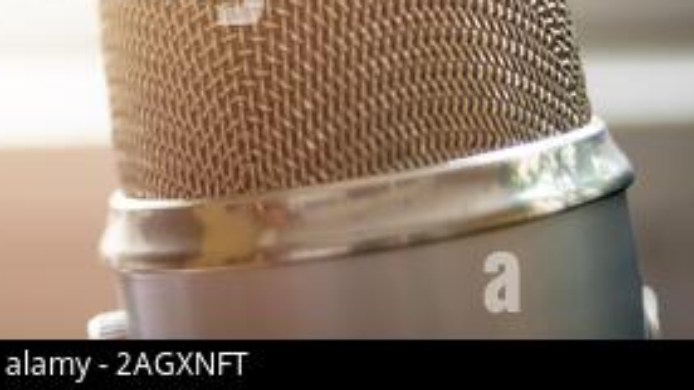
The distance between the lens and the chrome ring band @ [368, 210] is 566 mm.
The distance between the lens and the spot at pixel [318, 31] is 573 mm.
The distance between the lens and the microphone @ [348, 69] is 573 mm.
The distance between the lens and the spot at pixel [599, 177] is 590 mm.
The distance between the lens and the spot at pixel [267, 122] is 577 mm.
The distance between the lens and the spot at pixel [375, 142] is 573 mm.
